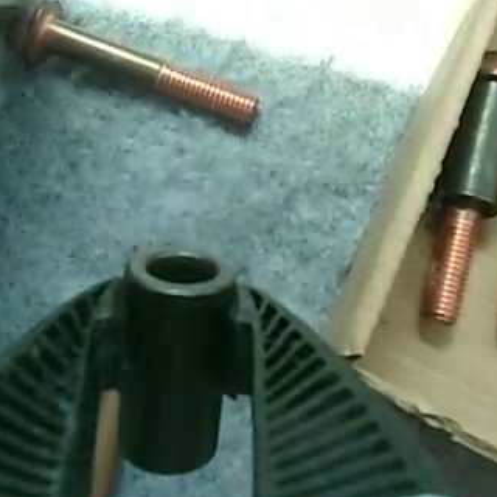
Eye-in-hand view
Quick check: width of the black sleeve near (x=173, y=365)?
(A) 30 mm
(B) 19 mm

(B)

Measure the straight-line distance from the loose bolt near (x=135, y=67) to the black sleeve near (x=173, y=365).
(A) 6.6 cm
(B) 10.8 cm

(B)

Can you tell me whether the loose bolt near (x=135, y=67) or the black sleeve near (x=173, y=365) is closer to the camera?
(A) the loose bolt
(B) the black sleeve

(B)

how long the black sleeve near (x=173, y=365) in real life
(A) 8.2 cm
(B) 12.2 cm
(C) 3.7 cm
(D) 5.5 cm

(C)

